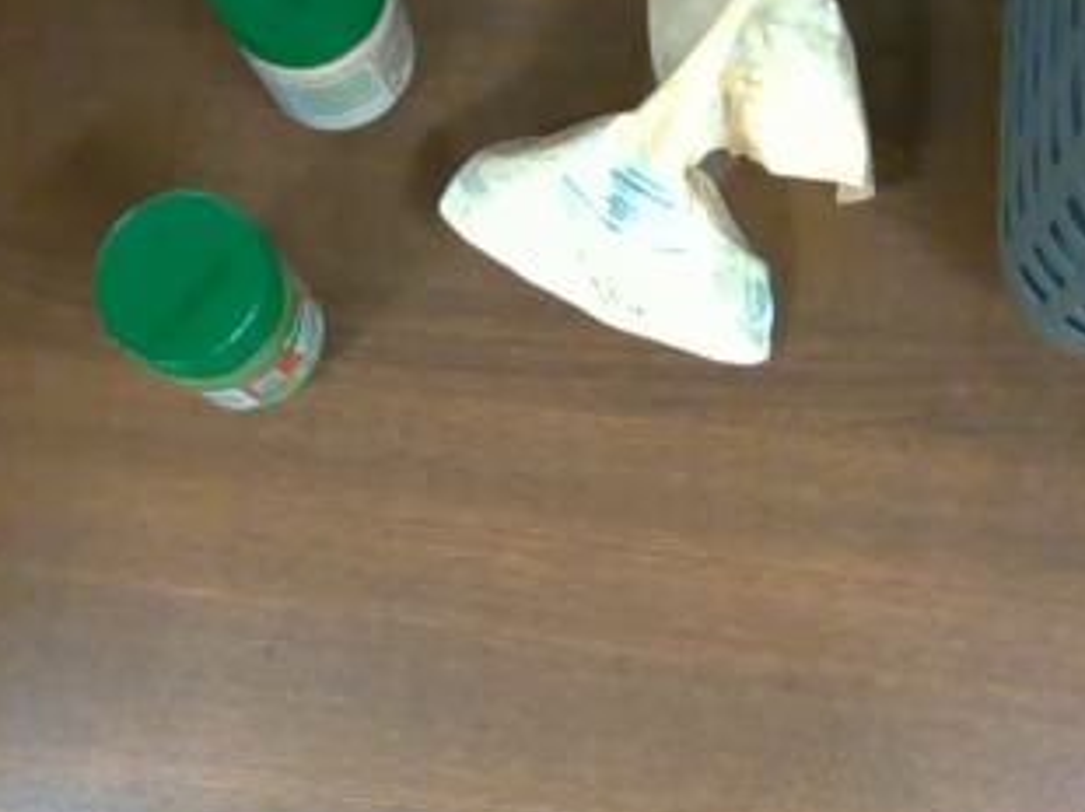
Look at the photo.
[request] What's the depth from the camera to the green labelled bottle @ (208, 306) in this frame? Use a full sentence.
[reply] Along the camera's viewing axis, the green labelled bottle @ (208, 306) is 16.1 inches out.
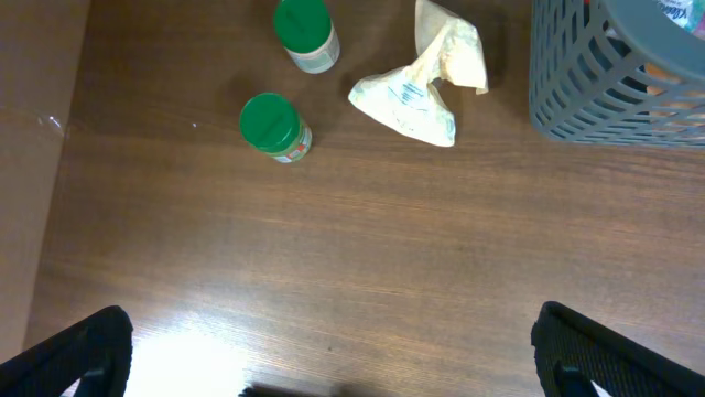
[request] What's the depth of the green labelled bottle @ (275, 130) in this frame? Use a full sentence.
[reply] Along the camera's viewing axis, the green labelled bottle @ (275, 130) is 16.0 inches out.
